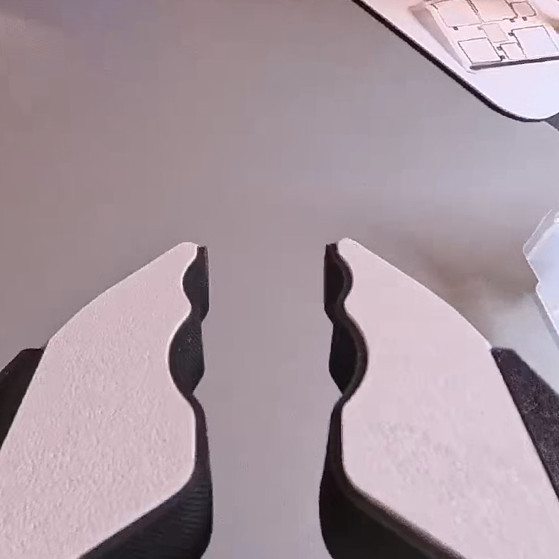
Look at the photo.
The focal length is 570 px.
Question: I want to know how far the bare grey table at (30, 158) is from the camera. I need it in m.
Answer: 0.306 m

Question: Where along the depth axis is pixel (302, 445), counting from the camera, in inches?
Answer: 9.4 in

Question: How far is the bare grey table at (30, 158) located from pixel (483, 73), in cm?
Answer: 31.0 cm

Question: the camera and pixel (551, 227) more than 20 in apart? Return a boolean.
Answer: false

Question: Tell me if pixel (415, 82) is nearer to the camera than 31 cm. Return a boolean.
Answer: false

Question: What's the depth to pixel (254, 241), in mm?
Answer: 296 mm

